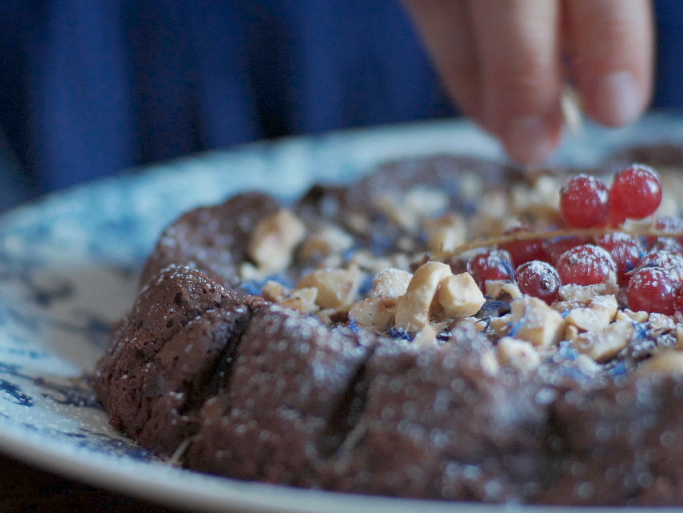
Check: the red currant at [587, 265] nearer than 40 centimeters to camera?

Yes

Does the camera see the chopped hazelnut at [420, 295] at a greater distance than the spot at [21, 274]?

No

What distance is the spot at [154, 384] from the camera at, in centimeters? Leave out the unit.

18

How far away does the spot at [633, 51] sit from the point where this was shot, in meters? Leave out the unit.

0.24

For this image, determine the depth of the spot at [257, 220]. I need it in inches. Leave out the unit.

10

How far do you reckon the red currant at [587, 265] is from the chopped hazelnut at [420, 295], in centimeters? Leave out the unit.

3

